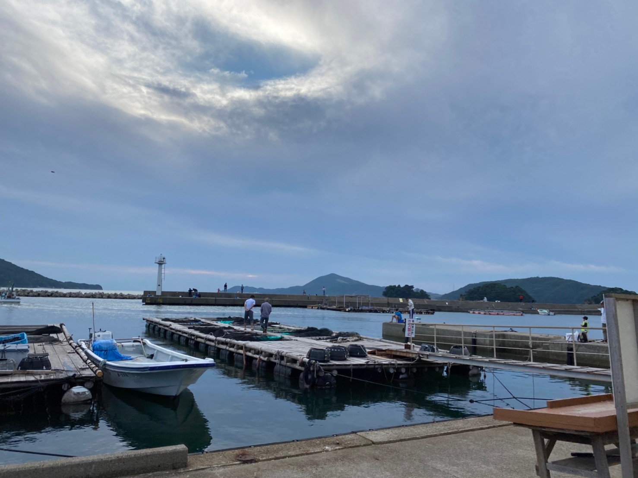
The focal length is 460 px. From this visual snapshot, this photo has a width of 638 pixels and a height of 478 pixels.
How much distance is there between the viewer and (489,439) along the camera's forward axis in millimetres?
7082

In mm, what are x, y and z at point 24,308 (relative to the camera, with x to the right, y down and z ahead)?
(-43254, 10250, 67562)

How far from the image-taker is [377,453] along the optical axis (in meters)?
6.29

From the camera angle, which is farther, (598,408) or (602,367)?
(602,367)

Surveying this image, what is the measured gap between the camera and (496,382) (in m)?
19.7

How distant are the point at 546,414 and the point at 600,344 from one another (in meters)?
22.5

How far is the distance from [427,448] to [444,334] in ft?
97.4

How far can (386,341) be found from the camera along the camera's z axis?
2358cm

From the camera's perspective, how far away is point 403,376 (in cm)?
1739

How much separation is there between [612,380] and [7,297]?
93707mm

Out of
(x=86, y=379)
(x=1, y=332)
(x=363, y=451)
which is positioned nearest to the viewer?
(x=363, y=451)

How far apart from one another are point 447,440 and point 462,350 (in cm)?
1136

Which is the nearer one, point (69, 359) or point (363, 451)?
point (363, 451)

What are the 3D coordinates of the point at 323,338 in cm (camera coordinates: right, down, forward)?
(26, 514, 2375)

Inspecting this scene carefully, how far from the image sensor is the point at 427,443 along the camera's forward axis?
22.3ft

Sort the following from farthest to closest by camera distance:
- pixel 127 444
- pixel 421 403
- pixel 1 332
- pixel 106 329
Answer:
pixel 106 329, pixel 1 332, pixel 421 403, pixel 127 444

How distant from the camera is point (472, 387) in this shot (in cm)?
1836

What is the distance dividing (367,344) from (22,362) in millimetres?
13728

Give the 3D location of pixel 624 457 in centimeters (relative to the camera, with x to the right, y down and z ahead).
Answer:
(201, 144, 302)

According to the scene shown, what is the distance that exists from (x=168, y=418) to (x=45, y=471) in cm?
814

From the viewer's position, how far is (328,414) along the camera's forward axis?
13.2 metres

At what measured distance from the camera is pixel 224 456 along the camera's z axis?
19.9 feet

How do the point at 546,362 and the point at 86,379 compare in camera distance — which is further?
the point at 546,362
